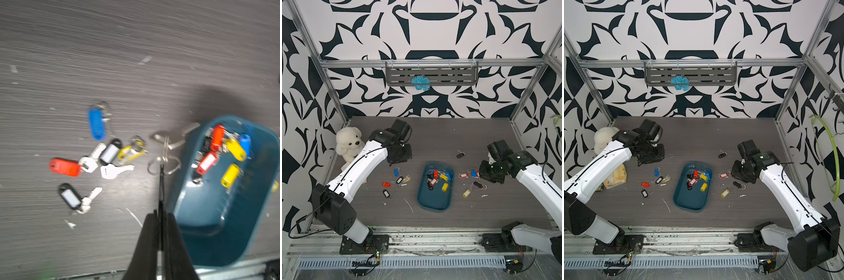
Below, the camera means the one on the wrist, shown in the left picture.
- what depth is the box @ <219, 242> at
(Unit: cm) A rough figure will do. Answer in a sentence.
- The depth of the box @ <219, 242> is 30 cm.
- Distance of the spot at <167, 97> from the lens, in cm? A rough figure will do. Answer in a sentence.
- The distance from the camera to the spot at <167, 97> is 27 cm.
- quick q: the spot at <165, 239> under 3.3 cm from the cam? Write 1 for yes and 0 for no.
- 0
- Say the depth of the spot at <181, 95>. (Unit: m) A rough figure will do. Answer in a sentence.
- The distance from the camera to the spot at <181, 95> is 0.27 m.
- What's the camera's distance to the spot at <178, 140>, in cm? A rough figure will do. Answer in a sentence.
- The spot at <178, 140> appears at a camera distance of 28 cm.
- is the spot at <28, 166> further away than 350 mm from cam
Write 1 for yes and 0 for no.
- 0
